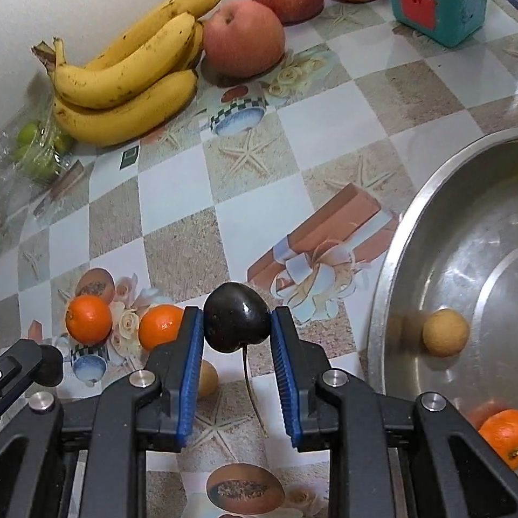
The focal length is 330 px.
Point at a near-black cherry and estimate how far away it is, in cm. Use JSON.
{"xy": [236, 318], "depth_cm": 11.5}
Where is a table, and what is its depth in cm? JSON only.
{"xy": [180, 206], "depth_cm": 25.4}
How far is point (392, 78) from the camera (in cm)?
21.2
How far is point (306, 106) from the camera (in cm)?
23.6
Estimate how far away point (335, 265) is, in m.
0.191
